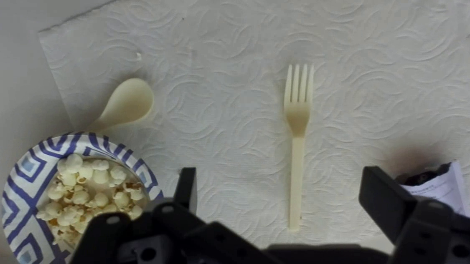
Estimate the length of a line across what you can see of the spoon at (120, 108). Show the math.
True size ≈ 3.0 cm
Opposite edges: (108, 100), (136, 120)
Size in pixels = √((136 - 108)² + (120 - 100)²) = 34 px
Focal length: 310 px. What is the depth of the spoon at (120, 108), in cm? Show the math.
Distance = focal length × true size / size in pixels = 310 × 3.0 / 34 = 27.4 cm
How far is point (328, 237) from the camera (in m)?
0.274
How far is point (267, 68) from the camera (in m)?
0.271
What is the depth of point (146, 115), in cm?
27.8
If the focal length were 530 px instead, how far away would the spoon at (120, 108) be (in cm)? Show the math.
Distance = focal length × true size / size in pixels = 530 × 3.0 / 34 = 46.8 cm
